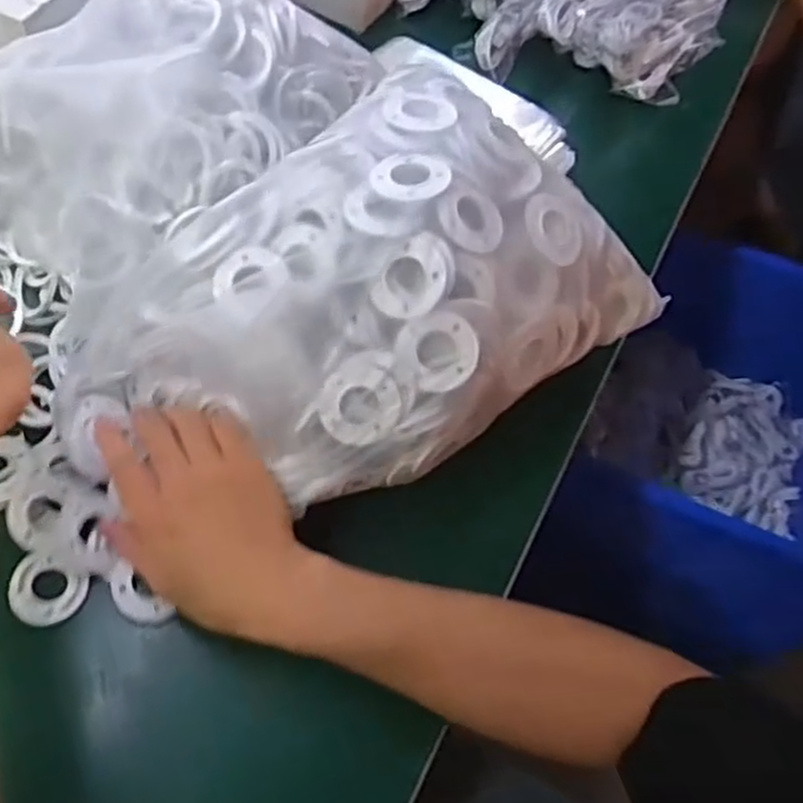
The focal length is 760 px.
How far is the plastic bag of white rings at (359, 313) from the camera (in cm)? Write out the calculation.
Edge pixels: (87, 478), (539, 156)
Actual span ~ 33.2 cm
Span in pixels = sqrt((539 - 87)**2 + (478 - 156)**2) = 555 px
Distance = focal length * actual span / span in pixels = 760 * 33.2 / 555 = 45.5 cm
